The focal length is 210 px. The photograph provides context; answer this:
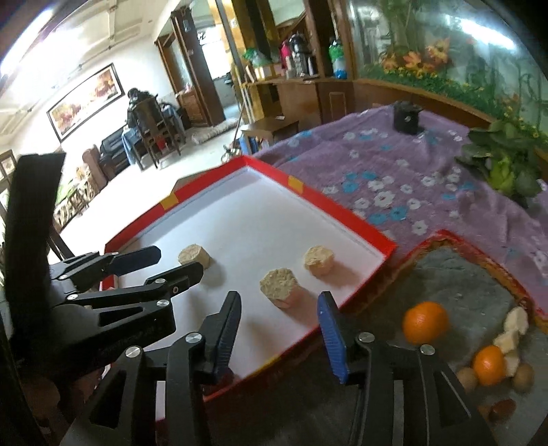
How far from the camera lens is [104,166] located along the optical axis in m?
2.824

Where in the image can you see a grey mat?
(462, 271)

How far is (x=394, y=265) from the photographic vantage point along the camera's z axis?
0.164 metres

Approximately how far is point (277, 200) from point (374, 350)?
210mm

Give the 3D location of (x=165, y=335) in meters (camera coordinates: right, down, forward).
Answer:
(-0.059, 0.049, 0.094)

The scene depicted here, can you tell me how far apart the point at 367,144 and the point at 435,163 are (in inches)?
4.94

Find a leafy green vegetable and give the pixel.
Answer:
(503, 165)

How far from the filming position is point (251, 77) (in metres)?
1.450

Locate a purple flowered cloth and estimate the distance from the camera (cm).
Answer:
[394, 172], 25.6 cm

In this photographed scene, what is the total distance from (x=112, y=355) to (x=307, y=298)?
0.469ft

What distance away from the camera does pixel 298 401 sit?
113 mm

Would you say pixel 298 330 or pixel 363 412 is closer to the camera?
pixel 363 412

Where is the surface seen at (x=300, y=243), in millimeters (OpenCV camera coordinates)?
(23, -1, 204)

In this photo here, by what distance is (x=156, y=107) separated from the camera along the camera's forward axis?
2.036 m

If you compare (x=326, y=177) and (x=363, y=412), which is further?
(x=326, y=177)

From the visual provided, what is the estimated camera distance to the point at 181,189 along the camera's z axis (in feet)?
0.916

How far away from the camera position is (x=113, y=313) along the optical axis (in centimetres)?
7.9

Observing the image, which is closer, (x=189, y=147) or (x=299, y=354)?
(x=299, y=354)

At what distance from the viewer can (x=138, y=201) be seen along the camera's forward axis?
2013 mm

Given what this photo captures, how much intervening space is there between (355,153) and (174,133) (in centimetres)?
337.7
